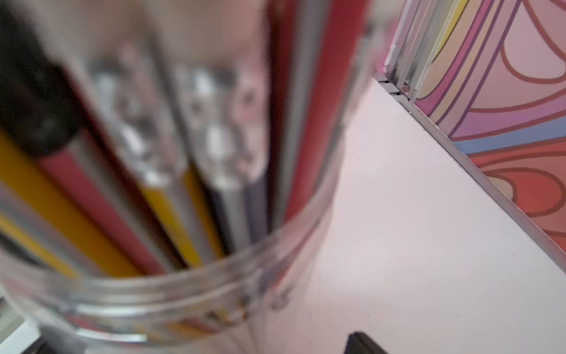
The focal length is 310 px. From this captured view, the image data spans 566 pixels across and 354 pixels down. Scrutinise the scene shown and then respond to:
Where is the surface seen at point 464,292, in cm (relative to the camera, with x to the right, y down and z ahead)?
(10.8, 6.6, 22.5)

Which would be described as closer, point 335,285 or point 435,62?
point 335,285

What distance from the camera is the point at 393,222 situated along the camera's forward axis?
0.839 ft

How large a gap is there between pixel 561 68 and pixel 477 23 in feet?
0.293

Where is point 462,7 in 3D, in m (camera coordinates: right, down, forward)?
(0.182, -0.169, 0.382)

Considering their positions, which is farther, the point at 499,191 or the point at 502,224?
the point at 499,191

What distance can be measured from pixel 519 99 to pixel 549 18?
62mm

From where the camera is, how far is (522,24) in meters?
0.333

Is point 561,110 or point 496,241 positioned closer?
point 496,241

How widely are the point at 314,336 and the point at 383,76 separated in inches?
14.30

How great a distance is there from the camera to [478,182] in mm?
319

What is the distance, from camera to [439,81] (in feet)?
1.357

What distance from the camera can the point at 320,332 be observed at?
189mm

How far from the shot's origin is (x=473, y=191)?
0.294 m

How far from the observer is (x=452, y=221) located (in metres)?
0.266

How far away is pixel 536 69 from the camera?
32.9 cm

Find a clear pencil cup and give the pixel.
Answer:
(163, 303)
